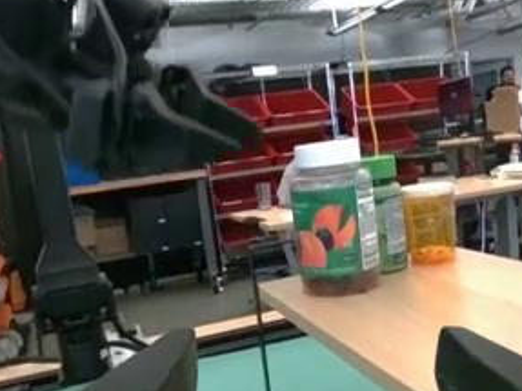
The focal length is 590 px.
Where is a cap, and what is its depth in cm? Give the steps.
Pixel: (326, 153)
Edge pixels: (295, 157), (359, 149)
Span in the image = √((359 - 295)² + (157 - 149)²) = 64 px
Actual span ≈ 5.3 cm
Distance = focal length · actual span / span in the image = 590 · 5.3 / 64 = 48.9 cm
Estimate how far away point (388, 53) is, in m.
5.20
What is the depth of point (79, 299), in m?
0.68
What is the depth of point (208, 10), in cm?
488.5
